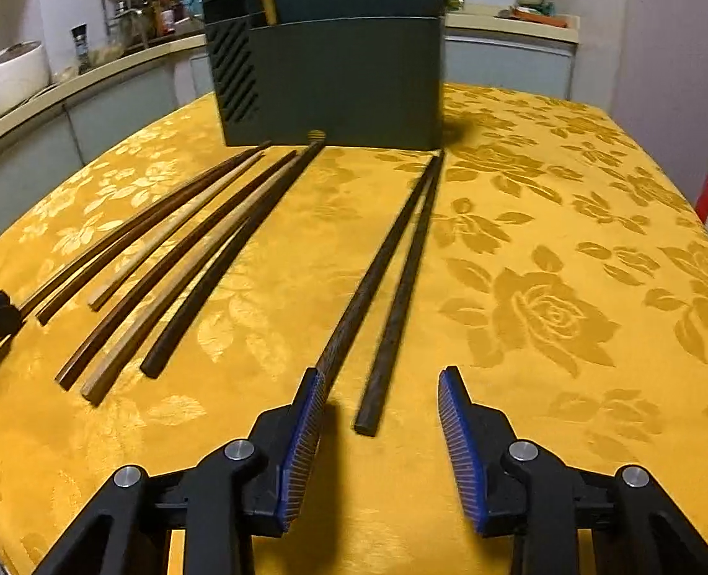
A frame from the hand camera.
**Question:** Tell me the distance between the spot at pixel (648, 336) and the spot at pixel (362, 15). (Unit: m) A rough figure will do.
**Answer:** Roughly 0.31 m.

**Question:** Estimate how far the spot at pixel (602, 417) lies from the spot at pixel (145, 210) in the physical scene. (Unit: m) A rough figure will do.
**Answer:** Straight line: 0.30 m.

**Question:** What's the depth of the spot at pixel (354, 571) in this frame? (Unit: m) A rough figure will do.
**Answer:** I'd estimate 0.09 m.

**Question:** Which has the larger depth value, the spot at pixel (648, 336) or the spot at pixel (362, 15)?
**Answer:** Farther: the spot at pixel (362, 15)

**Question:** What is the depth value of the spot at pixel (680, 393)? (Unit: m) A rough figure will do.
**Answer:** Looks like 0.11 m.

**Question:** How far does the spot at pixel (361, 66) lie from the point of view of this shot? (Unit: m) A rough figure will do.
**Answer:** 0.26 m or so.

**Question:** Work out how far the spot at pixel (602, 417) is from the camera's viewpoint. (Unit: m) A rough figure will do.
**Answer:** The camera is 0.11 m from the spot at pixel (602, 417).

